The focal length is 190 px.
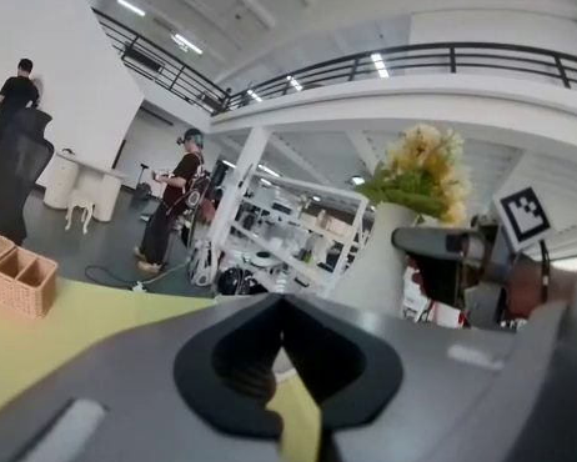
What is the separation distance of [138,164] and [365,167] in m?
5.648

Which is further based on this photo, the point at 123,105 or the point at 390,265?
the point at 123,105

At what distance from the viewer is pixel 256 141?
2.813m

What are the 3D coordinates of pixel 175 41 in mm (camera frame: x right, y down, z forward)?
(-3792, -6267, 3799)

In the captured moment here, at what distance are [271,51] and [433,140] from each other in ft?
18.394

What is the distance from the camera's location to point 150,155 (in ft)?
13.457

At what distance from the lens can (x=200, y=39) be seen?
4015 mm

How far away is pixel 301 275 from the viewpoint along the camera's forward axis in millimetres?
1890

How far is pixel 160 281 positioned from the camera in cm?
176.8

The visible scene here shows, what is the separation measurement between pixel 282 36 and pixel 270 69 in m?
1.510

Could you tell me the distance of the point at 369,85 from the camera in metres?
1.567

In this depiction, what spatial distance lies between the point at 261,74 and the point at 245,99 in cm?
206.4

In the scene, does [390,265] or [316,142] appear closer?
[390,265]

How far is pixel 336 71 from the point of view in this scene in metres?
2.434

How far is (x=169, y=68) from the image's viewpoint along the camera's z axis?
313.9 cm

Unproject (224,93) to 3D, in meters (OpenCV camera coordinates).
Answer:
(-1.752, -3.756, 4.157)

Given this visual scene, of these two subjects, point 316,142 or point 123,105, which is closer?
point 123,105

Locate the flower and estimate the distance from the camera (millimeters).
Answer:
(420, 172), 197 millimeters
